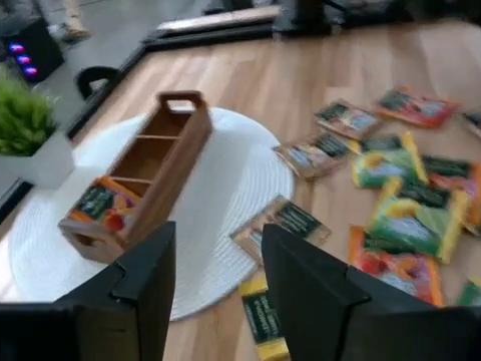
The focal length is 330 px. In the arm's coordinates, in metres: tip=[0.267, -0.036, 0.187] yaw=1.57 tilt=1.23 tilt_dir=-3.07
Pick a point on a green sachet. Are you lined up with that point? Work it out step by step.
Green sachet: at (388, 158)
Spot straight below the gripper: below the picture
Error right in the picture ≈ 0.170 m
Error up in the picture ≈ 0.214 m
Picture right, in the arm's axes = (cos(yaw), sin(yaw)) = (cos(1.57), sin(1.57)) = (0.001, 1.000)
Picture up, in the arm's axes = (-sin(yaw), cos(yaw)) = (-1.000, 0.001)
Move = error right × picture right + error up × picture up = 0.170 × (0.001, 1.000) + 0.214 × (-1.000, 0.001) = (-0.214, 0.170) m
New position = tip + move = (0.267, -0.036) + (-0.214, 0.170) = (0.053, 0.134) m
Length of the move = √((-0.214)² + 0.170²) = 0.273 m
Lined up (within 0.02 m)? 0.273 ≥ 0.02, so no
